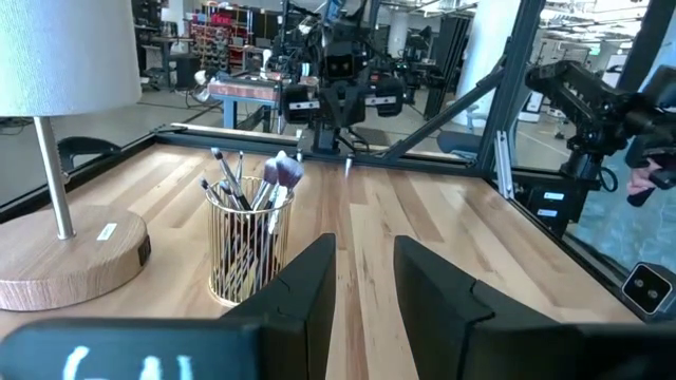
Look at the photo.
1. To get my fingers lined up with the brush at [240, 195], which way and how far do I move sideways, in inches?
left 3.9 inches
2. Along the line the hand is pointing, how far ahead of the fingertips does the brush at [240, 195] lie, in inches?
7.3 inches
